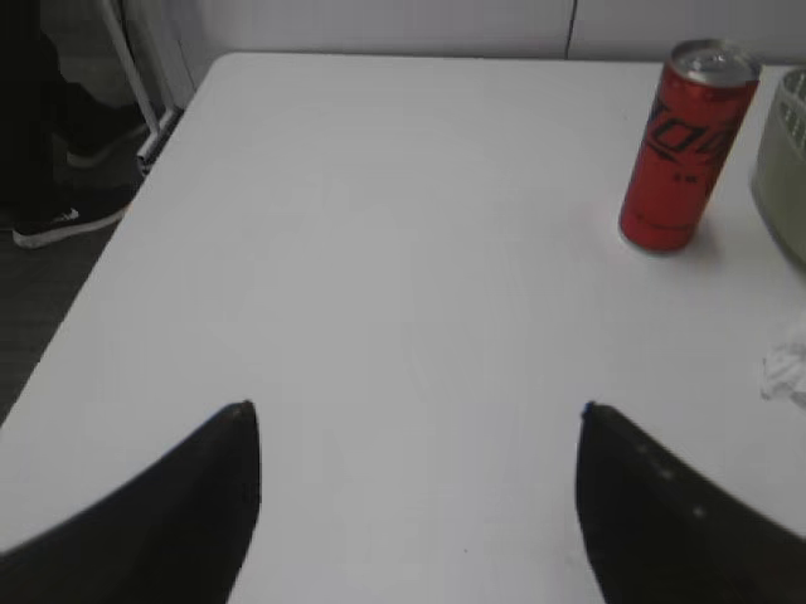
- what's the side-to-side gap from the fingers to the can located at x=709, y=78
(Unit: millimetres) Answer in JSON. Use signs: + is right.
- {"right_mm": 190}
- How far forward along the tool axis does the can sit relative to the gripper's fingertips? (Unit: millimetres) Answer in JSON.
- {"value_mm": 315}
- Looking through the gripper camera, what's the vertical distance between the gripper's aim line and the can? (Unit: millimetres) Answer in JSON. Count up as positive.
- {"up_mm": 51}
